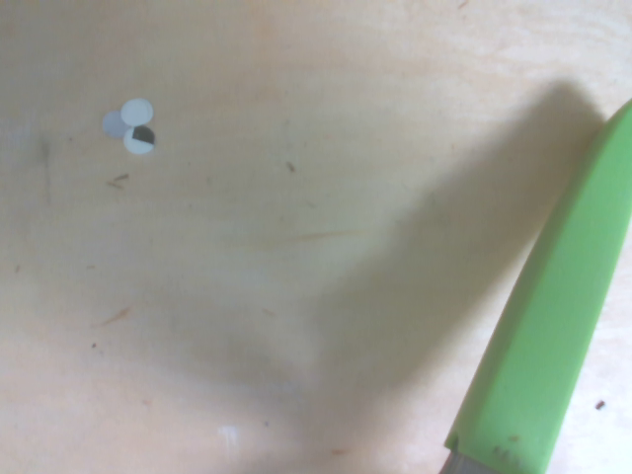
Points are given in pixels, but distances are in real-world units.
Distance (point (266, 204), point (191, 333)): 4.6 centimeters
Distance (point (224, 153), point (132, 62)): 3.8 centimeters
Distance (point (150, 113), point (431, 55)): 8.6 centimeters
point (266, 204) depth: 18.3 centimeters
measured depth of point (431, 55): 18.2 centimeters
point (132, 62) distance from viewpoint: 17.9 centimeters
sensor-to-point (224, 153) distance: 18.2 centimeters
